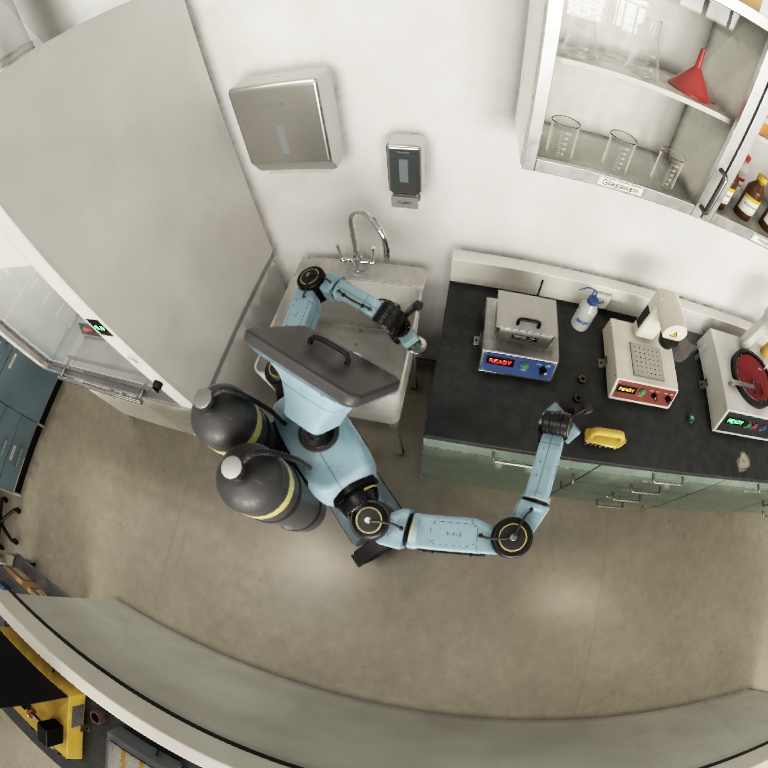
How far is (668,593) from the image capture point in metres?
1.548

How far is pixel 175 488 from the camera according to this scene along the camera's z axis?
2.049m

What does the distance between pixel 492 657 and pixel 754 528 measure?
201.2 centimetres

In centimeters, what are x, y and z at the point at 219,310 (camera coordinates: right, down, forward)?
(-60.9, -27.2, 131.2)

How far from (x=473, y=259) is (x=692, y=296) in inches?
39.16

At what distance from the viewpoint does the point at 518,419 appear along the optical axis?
1.219m

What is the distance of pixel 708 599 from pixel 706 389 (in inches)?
58.18

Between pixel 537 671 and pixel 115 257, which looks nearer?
pixel 115 257

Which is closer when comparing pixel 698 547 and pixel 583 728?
pixel 583 728

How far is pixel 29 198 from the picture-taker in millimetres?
474

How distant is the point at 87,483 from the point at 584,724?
340.9 centimetres

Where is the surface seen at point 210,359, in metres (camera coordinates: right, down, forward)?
(-0.639, -0.090, 1.311)

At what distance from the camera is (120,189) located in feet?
2.361

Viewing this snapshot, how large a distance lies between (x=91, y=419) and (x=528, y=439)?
2.910 meters

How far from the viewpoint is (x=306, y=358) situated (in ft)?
2.230

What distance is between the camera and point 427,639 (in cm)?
161.8

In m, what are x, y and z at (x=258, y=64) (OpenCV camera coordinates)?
(-0.383, -0.975, 0.839)

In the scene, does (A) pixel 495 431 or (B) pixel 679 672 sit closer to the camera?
(A) pixel 495 431

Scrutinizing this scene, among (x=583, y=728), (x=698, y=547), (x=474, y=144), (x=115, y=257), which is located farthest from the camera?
(x=698, y=547)

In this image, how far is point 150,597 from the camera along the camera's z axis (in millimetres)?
1741

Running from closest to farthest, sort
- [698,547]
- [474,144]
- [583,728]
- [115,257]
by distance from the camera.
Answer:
[115,257]
[474,144]
[583,728]
[698,547]

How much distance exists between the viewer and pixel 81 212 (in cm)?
62.5

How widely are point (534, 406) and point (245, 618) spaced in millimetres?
1787
